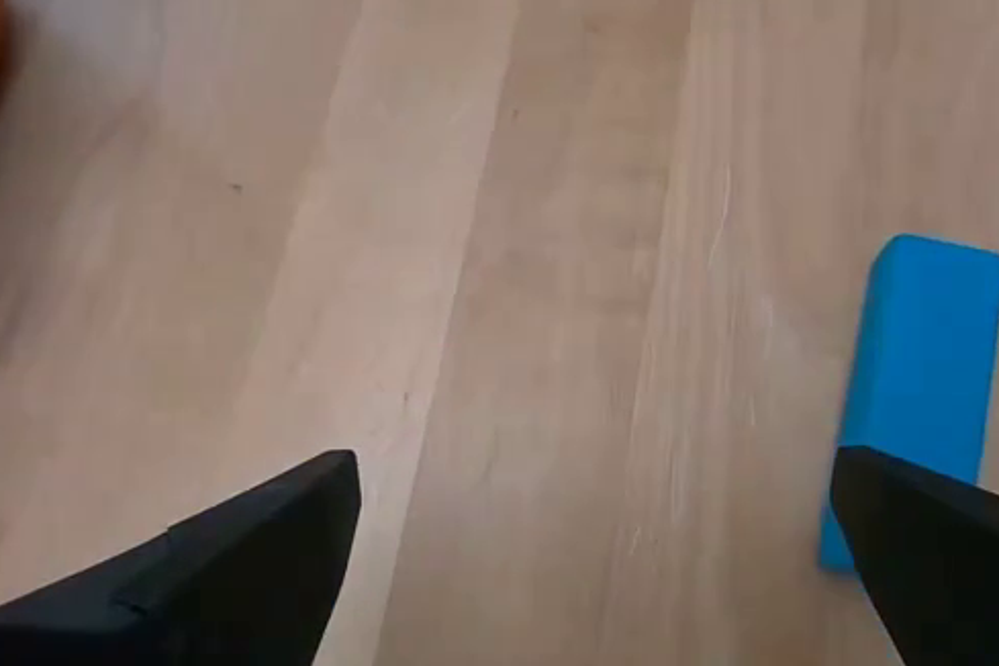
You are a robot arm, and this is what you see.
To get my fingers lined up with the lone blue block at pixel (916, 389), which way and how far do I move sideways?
Close to 7.0 cm right.
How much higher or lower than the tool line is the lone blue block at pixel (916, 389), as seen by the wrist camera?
Roughly 0.6 cm up.
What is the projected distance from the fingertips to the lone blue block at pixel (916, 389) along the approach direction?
That'd be 3.1 cm.
